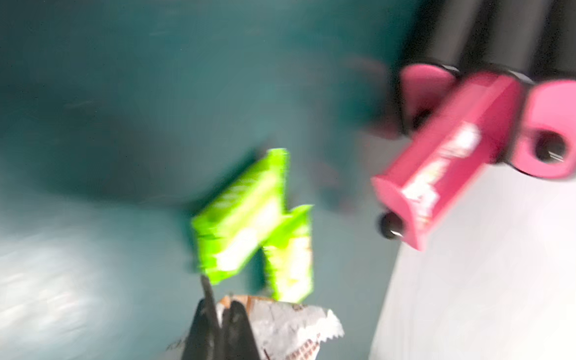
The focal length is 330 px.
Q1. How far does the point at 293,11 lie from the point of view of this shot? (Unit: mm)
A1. around 215 mm

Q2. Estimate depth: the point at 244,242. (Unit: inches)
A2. around 8.4 in

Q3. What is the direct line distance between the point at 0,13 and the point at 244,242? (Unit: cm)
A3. around 16.7 cm

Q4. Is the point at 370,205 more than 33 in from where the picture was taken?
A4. no

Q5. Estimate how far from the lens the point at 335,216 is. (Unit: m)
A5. around 0.390 m

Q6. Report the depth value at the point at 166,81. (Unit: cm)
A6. around 14.5 cm

